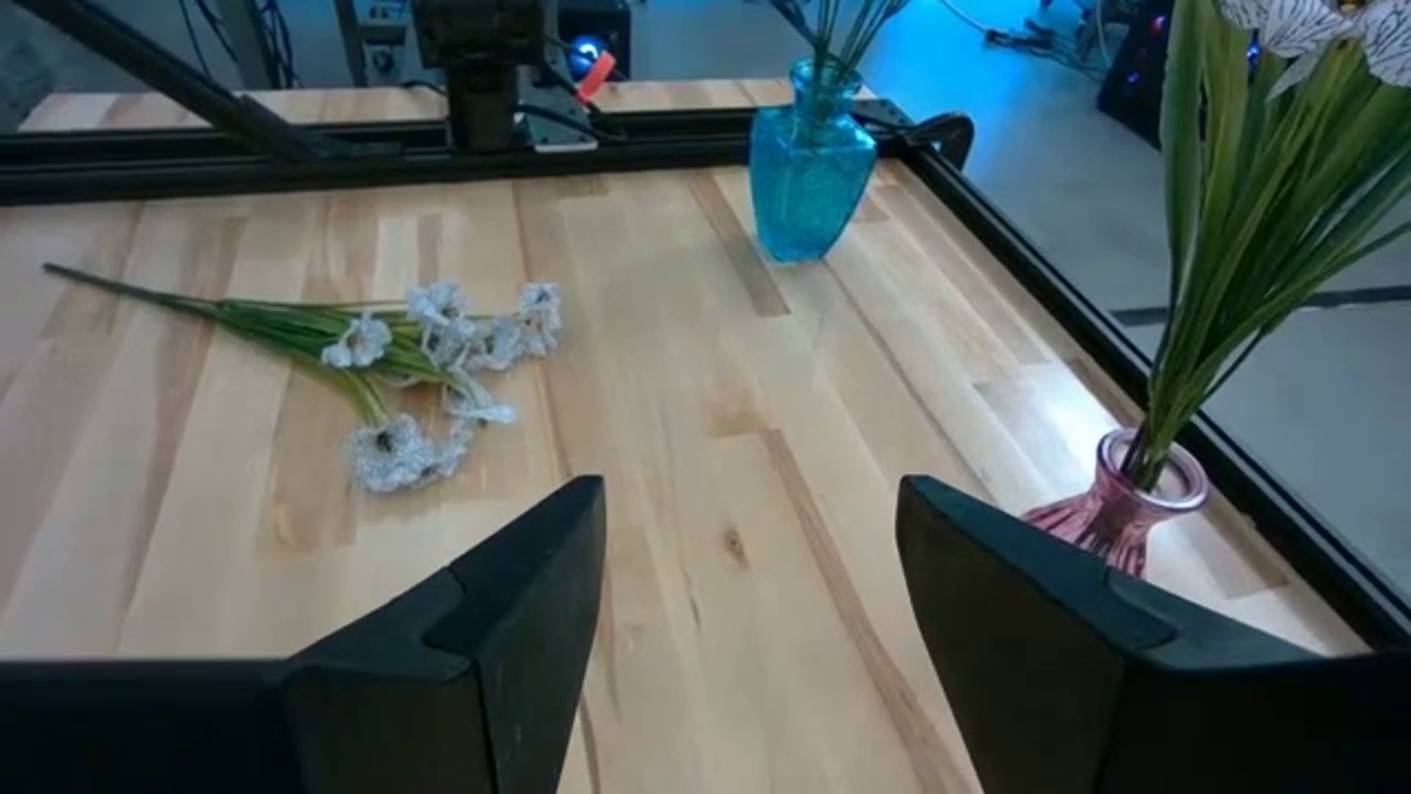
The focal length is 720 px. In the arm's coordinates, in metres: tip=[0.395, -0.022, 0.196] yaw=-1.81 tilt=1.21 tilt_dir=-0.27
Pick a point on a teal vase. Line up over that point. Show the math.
Teal vase: pixel (810, 146)
Going straight down, the gripper lands: below the picture
Gap right in the picture ~ 0.066 m
Gap up in the picture ~ 0.381 m
Picture right, in the arm's axes = (cos(yaw), sin(yaw)) = (cos(-1.81), sin(-1.81)) = (-0.237, -0.972)
Picture up, in the arm's axes = (-sin(yaw), cos(yaw)) = (0.972, -0.237)
Move = gap right * picture right + gap up * picture up = 0.066 * (-0.237, -0.972) + 0.381 * (0.972, -0.237) = (0.355, -0.154) m
New position = tip + move = (0.395, -0.022) + (0.355, -0.154) = (0.750, -0.176) m
Distance to move = sqrt(0.355**2 + (-0.154)**2) = 0.387 m
Already lined up (within 0.02 m)? 0.387 >= 0.02, so no
